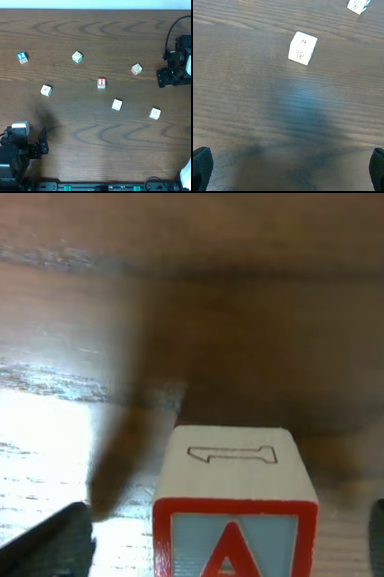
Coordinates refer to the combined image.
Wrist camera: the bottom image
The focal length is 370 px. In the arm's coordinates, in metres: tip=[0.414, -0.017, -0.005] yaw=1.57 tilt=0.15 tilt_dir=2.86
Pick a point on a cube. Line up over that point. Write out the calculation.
Cube: at (236, 532)
Where the gripper would land: (222, 513)
Offset right in the picture ≈ 0.002 m
Offset up in the picture ≈ 0.018 m, ignoring height (the point only appears below the landing spot because of the viewpoint)
Picture right, in the arm's axes = (cos(yaw), sin(yaw)) = (cos(1.57), sin(1.57)) = (0.001, 1.000)
Picture up, in the arm's axes = (-sin(yaw), cos(yaw)) = (-1.000, 0.001)
Move = offset right × picture right + offset up × picture up = 0.002 × (0.001, 1.000) + 0.018 × (-1.000, 0.001) = (-0.018, 0.002) m
Target = tip + move = (0.414, -0.017) + (-0.018, 0.002) = (0.396, -0.015) m
Length of the move = √((-0.018)² + 0.002²) = 0.018 m
Already lined up (within 0.02 m)? 0.018 < 0.02, so yes
